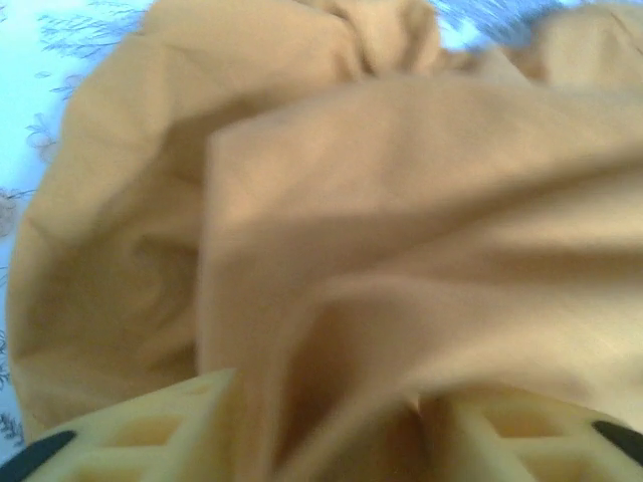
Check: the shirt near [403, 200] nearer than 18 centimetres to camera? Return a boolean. True
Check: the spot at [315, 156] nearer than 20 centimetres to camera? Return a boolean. True
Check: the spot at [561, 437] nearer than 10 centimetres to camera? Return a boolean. True
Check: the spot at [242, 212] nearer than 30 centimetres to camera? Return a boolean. True
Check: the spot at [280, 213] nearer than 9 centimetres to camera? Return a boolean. False
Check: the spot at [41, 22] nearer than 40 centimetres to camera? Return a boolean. True
